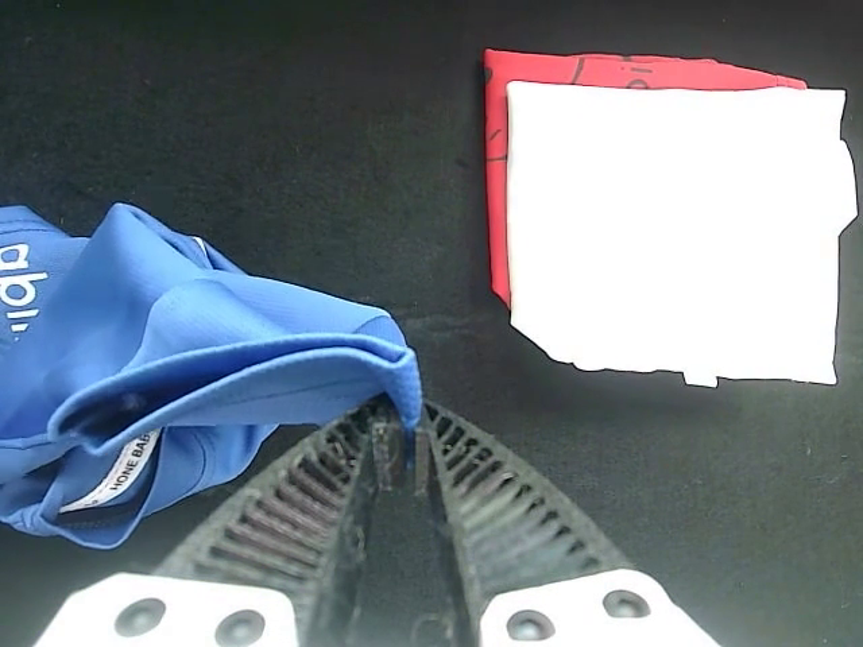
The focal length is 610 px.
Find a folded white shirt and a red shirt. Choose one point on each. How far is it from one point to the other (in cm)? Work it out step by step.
Folded white shirt: pixel (674, 229), depth ≈ 29.7 cm
Red shirt: pixel (498, 162), depth ≈ 31.3 cm
Gap across the image ≈ 9.1 cm
Depth gap = 31.3 - 29.7 = 1.6 cm
Distance = √(gap across the image² + depth gap²) = √(9.1² + 1.6²) = 9.2 cm
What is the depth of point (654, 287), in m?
0.29
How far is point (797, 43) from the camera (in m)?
0.36
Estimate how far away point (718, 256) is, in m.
0.30
